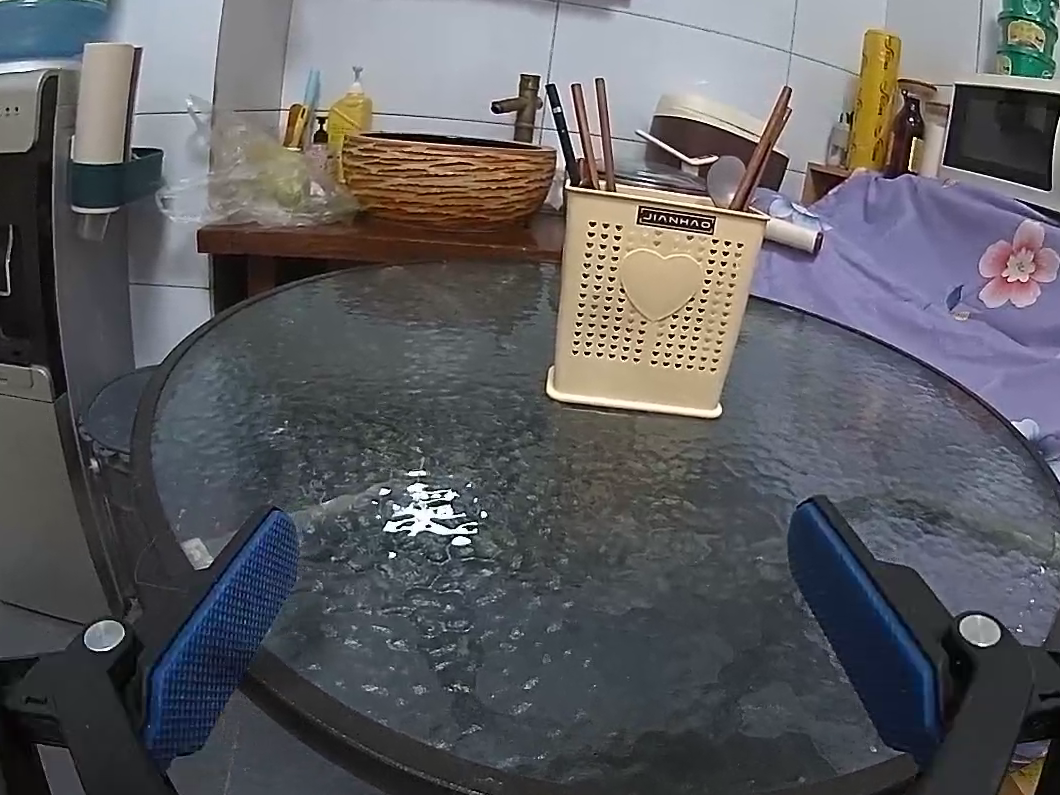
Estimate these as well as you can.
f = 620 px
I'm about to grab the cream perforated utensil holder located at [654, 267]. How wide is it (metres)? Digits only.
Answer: 0.131
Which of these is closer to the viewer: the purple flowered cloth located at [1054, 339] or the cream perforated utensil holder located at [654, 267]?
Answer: cream perforated utensil holder
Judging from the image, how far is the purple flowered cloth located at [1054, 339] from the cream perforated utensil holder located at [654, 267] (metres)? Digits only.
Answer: 0.714
